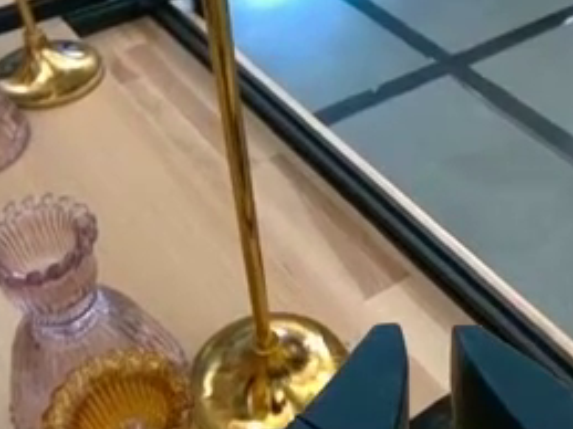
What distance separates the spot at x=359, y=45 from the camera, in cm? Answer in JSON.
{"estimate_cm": 237.0}

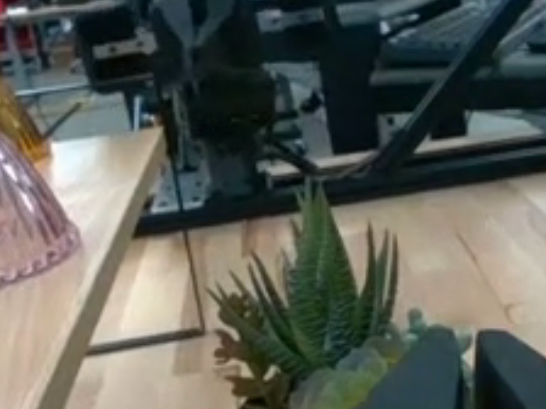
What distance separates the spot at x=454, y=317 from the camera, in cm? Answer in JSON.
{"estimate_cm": 52.4}

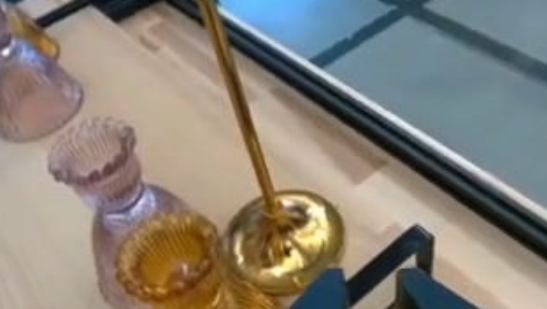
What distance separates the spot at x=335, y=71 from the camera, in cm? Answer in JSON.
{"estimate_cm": 206.1}

